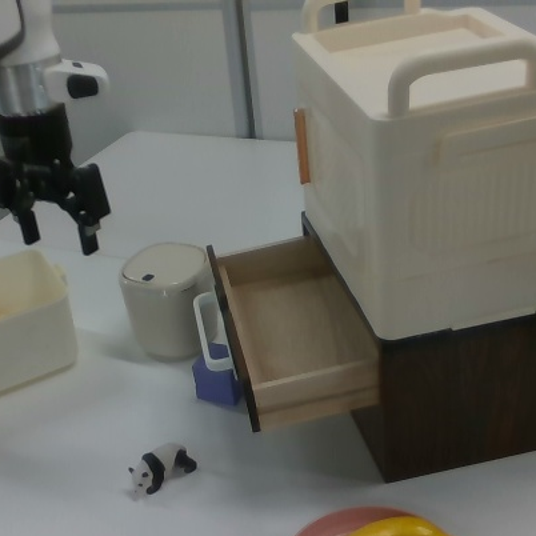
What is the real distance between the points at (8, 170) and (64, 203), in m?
0.094
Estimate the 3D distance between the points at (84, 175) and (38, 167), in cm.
6.5
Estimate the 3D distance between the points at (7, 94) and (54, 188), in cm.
11.3
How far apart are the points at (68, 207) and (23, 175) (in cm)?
7.0
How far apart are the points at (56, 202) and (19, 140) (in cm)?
7.8
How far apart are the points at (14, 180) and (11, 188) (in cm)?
1.5
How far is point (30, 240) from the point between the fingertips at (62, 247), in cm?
4.4
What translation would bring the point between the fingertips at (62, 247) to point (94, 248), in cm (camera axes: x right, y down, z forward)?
4.3, 0.5, -3.6
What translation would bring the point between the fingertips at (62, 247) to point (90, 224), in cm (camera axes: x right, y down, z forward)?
4.1, -2.0, -5.2
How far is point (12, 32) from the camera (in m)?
0.758
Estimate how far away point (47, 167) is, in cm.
88.2
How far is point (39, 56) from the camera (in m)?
0.813
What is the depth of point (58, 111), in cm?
86.5
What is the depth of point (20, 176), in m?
0.911
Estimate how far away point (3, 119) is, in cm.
86.3
